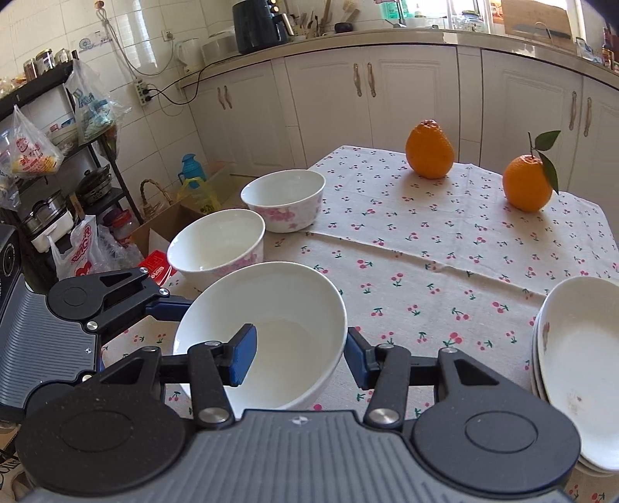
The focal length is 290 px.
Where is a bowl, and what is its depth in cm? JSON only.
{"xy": [280, 206], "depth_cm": 31.7}
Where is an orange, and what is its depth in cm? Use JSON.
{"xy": [428, 151], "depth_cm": 38.5}
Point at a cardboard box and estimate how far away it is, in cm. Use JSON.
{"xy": [179, 215], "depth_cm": 107.1}
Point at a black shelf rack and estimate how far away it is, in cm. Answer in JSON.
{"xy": [115, 194], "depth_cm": 119.6}
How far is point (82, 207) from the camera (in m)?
1.165
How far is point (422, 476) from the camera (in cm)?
3.8
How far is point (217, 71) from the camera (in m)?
1.263
